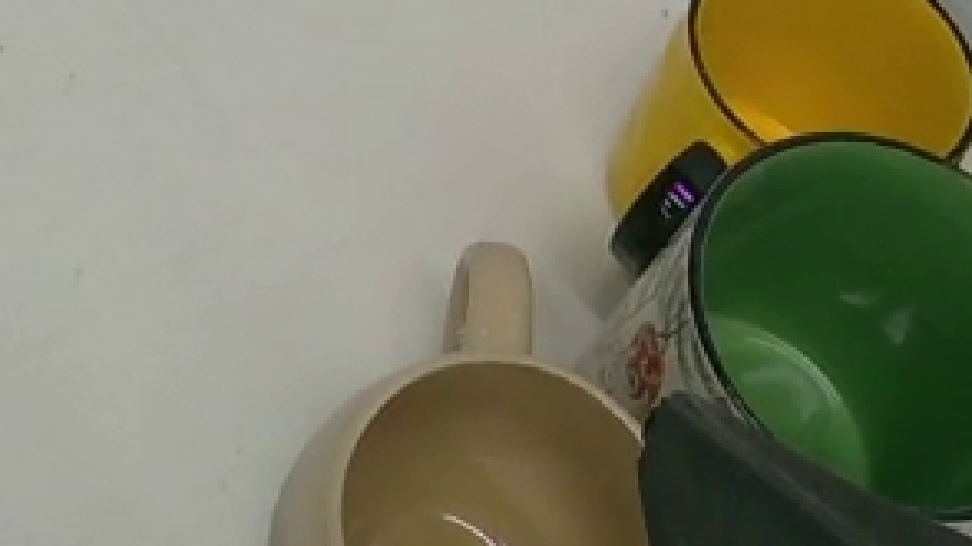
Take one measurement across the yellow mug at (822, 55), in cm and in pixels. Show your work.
Real size ~ 9.3 cm
Opposite edges: (643, 91), (957, 29)
Size in pixels = sqrt((957 - 643)**2 + (91 - 29)**2) = 320 px
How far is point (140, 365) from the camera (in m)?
0.395
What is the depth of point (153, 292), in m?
0.407
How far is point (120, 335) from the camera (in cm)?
39.9
